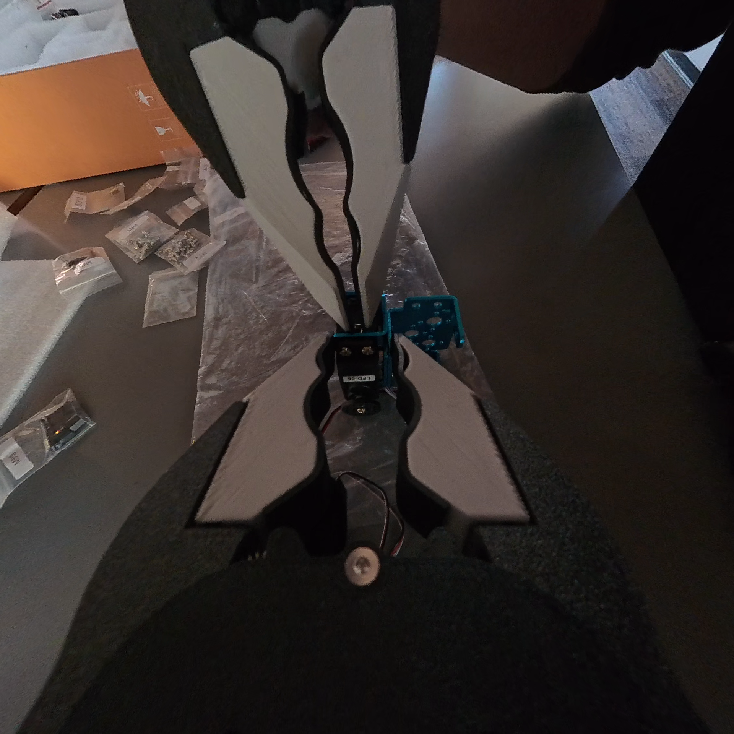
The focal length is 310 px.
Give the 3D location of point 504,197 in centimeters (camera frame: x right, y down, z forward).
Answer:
(11.6, -14.2, 25.8)

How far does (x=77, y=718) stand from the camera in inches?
1.48

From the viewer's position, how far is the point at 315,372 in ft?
0.35

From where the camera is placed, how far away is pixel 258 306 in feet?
0.74

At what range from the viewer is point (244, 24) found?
95mm

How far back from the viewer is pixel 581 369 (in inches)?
7.17

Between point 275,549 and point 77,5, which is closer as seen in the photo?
point 275,549

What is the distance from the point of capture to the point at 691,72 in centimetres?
166.9

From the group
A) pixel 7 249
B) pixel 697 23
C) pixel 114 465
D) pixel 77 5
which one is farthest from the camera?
pixel 77 5

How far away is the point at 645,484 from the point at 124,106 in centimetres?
48.8

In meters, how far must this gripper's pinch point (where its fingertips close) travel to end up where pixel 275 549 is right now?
0.11

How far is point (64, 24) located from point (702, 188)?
0.69m

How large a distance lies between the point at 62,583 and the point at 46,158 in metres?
0.40

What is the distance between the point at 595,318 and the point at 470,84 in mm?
332

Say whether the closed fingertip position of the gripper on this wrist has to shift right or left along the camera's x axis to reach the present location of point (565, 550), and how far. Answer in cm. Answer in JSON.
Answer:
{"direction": "right", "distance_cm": 3.7}

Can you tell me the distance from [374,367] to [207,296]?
166mm

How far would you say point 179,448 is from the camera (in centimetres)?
18.2

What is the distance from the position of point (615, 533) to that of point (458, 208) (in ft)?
0.79

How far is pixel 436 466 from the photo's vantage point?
2.89 inches

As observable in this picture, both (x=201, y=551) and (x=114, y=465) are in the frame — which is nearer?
(x=201, y=551)

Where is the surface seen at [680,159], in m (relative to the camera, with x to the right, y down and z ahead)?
(0.205, -0.136, 0.202)

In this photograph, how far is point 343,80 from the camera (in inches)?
3.85

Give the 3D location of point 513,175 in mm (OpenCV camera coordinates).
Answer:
(129, -169, 271)

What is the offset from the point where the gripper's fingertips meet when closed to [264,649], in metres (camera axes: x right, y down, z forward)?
(-0.014, 0.054, -0.110)

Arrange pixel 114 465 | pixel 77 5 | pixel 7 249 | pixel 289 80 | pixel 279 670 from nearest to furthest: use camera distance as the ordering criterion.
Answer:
1. pixel 279 670
2. pixel 289 80
3. pixel 114 465
4. pixel 7 249
5. pixel 77 5

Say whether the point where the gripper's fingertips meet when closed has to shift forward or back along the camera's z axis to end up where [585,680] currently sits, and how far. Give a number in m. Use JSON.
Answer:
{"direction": "back", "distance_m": 0.112}

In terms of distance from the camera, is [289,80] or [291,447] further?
[289,80]
